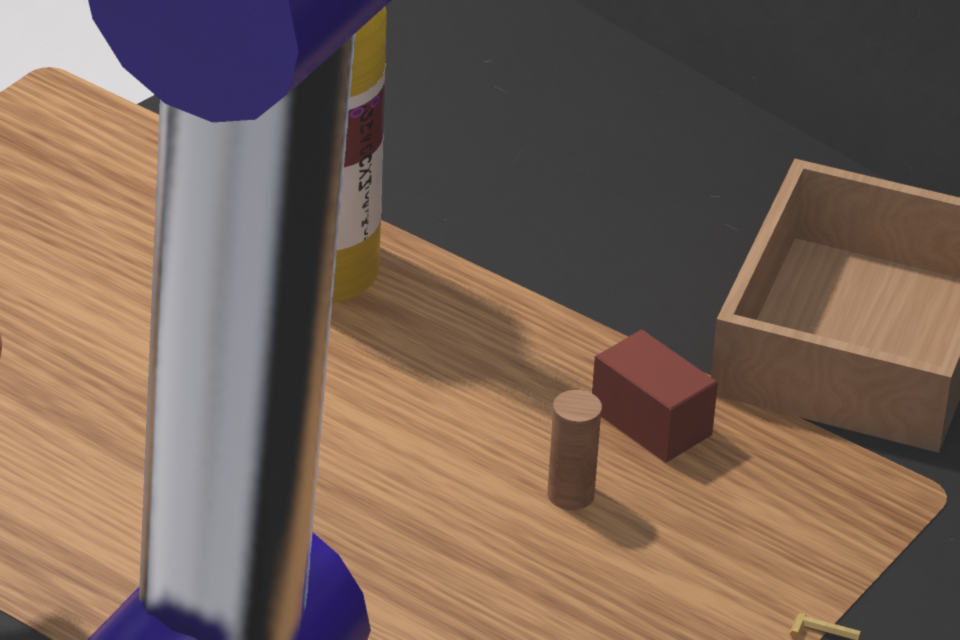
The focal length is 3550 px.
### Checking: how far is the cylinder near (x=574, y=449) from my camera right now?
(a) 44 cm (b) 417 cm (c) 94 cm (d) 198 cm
d

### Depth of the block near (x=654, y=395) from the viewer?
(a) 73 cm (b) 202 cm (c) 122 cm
b

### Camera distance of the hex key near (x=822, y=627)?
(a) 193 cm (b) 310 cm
a

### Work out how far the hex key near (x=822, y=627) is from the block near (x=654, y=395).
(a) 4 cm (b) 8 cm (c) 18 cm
c

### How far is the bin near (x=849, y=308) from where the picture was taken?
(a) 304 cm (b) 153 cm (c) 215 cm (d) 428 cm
c

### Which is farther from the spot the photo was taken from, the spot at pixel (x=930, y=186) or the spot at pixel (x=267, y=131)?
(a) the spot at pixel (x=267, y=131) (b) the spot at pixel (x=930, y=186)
b

